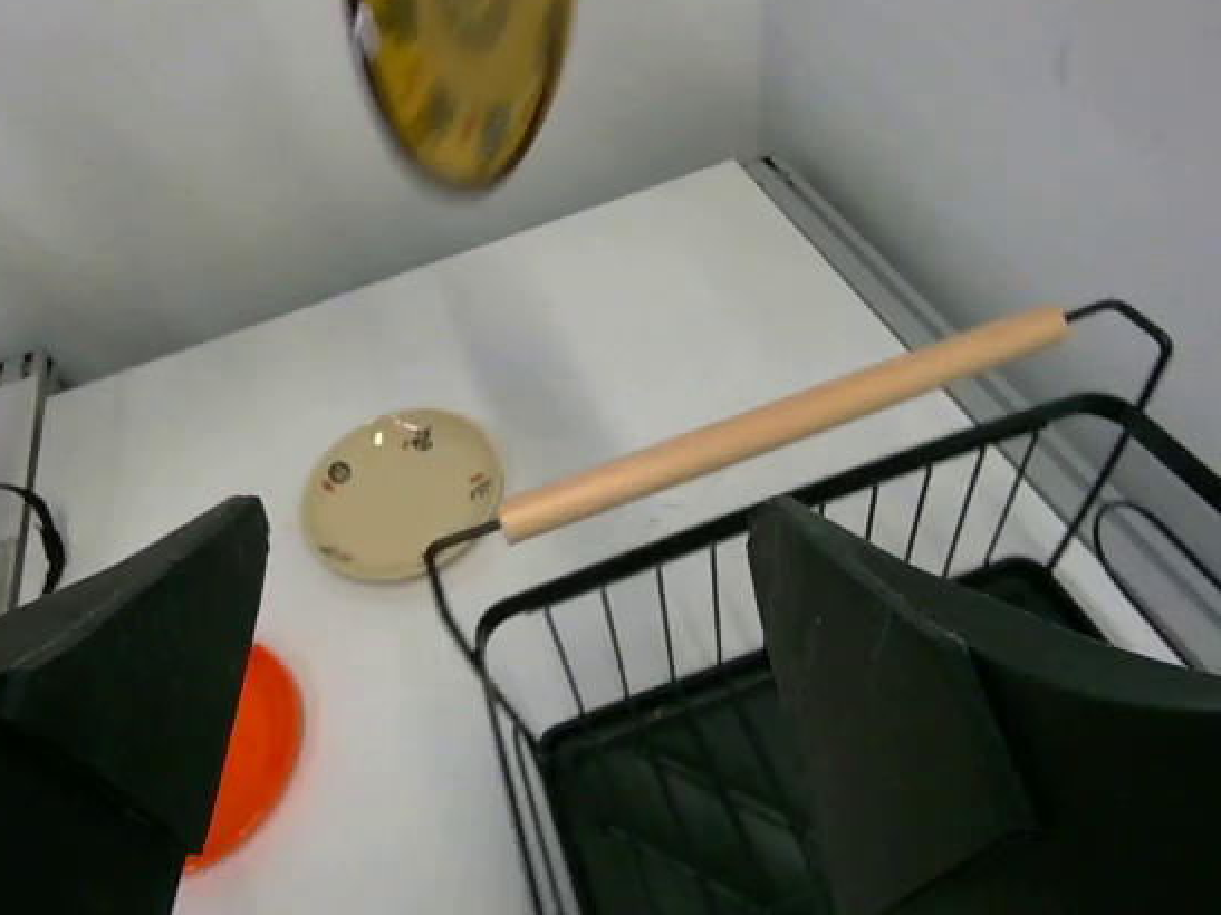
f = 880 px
the cream plate at (409,478) width (real) - 151 mm
distant one of the orange plate at (266,737), the cream plate at (409,478) - The cream plate
